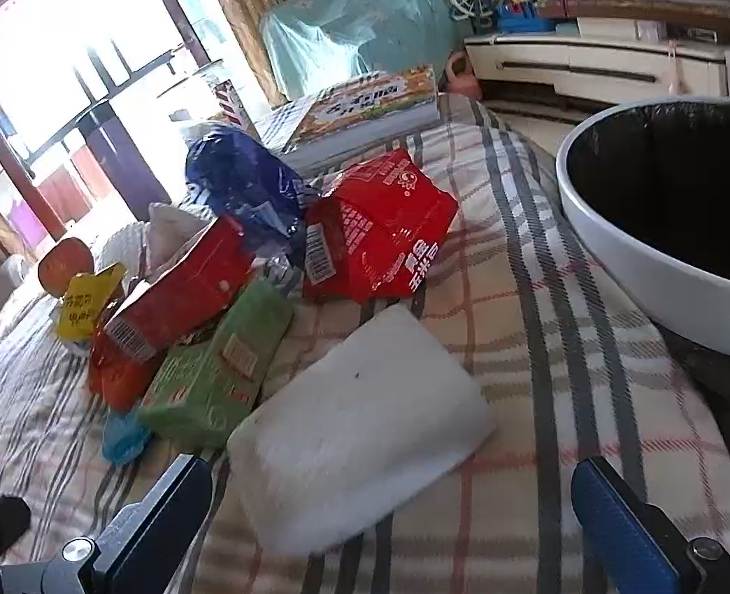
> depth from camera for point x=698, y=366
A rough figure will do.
Approximately 11 cm
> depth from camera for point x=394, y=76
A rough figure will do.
Approximately 48 cm
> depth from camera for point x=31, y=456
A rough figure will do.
Approximately 26 cm
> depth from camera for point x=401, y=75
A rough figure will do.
Approximately 47 cm
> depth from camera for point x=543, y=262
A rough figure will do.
Approximately 17 cm
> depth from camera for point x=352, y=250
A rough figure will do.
Approximately 19 cm
